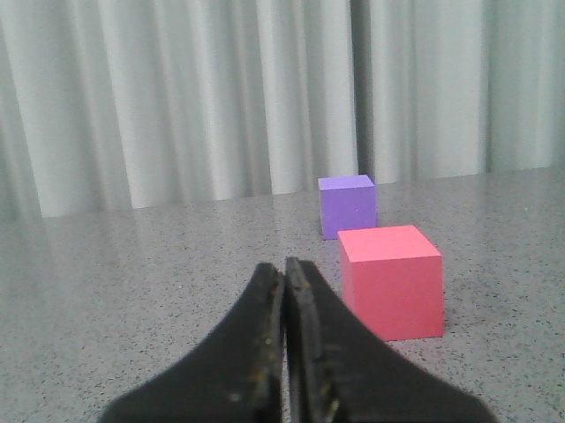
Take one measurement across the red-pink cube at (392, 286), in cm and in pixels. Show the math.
Physical size ≈ 8.1 cm
Endpoints: (388, 227), (396, 339)
Size in pixels = sqrt((396 - 388)^2 + (339 - 227)^2) = 112 px
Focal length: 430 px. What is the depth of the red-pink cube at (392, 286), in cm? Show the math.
Depth = focal length * physical size / size in pixels = 430 * 8.1 / 112 = 31.1 cm
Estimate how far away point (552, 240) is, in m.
0.437
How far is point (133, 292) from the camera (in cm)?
40.8
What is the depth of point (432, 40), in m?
0.696
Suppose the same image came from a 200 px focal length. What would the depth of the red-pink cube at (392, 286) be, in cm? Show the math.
Depth = focal length * physical size / size in pixels = 200 * 8.1 / 112 = 14.5 cm
